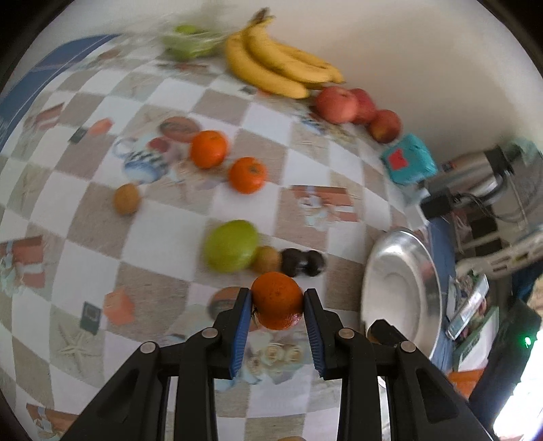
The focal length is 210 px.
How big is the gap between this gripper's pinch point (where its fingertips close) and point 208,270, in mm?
72

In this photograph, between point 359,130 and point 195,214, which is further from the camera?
point 359,130

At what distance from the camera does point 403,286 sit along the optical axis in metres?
0.283

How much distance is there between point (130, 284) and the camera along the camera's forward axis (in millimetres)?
140

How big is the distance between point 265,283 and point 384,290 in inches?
8.61

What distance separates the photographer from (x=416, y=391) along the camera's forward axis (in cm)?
4.1

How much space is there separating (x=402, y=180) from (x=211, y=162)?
0.351 m

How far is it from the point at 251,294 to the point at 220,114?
0.220m

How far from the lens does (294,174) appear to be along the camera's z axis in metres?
0.242

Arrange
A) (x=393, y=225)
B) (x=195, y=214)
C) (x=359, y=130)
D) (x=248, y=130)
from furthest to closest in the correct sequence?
(x=359, y=130), (x=393, y=225), (x=248, y=130), (x=195, y=214)

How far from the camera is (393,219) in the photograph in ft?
1.031

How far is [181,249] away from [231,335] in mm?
114

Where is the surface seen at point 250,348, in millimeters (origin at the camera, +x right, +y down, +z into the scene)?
(-21, 98, 168)

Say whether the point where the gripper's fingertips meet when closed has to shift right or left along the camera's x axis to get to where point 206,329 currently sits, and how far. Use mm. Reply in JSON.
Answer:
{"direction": "left", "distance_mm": 28}

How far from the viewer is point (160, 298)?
0.148 meters

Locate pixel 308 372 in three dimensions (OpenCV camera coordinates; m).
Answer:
(0.035, 0.137, 0.182)

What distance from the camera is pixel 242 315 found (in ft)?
0.304

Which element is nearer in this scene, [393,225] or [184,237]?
[184,237]

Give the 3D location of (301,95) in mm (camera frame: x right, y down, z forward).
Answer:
(43, -232, 278)

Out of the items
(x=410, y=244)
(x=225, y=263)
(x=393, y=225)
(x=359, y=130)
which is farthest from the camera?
(x=359, y=130)

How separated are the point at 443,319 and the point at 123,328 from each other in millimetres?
564

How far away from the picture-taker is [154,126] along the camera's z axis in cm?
18.3

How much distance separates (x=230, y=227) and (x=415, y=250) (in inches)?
11.77

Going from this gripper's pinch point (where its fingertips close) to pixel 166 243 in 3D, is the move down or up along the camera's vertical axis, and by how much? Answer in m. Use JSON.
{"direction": "up", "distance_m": 0.031}

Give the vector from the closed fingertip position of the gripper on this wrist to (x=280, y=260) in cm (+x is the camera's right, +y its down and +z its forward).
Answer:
(0.5, -1.6, 5.5)

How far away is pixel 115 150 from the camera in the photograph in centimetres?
15.8

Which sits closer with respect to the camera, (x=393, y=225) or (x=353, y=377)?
(x=353, y=377)
